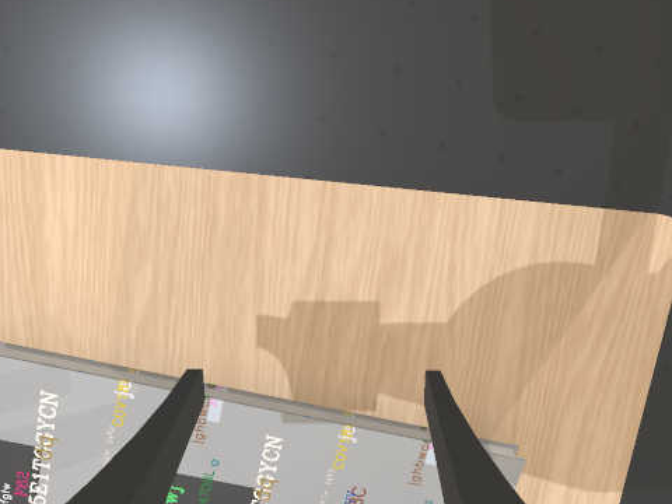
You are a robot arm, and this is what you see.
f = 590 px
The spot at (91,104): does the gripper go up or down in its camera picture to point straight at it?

up

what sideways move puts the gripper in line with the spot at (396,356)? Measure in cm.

right: 2.8 cm

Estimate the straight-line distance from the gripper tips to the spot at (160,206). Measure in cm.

about 8.3 cm

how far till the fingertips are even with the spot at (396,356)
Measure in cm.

about 4.3 cm

